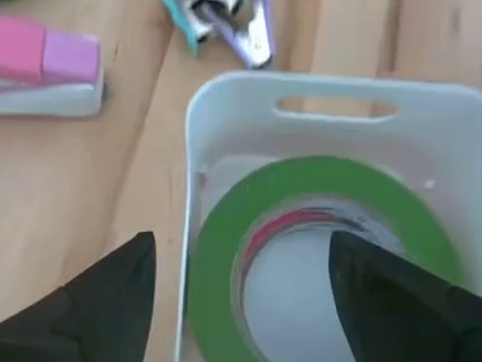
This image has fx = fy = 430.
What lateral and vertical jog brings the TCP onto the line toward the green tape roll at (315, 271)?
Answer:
4.8 cm to the right; 7.3 cm down
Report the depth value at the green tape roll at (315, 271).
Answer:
23.0 cm
